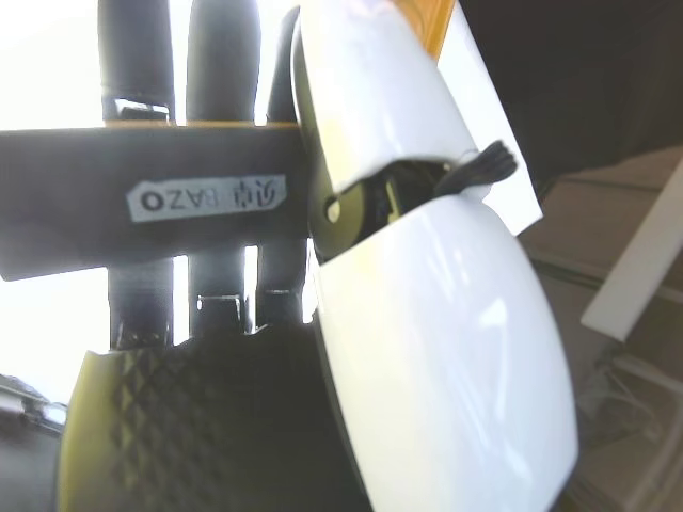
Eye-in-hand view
The distance from the camera to the surface at (38, 415) is 37.5 cm.
For the surface at (647, 291) versus the surface at (41, 482), closer to the camera is the surface at (41, 482).
The actual distance between the surface at (647, 291) and the surface at (38, 415) is close to 172.3 cm.
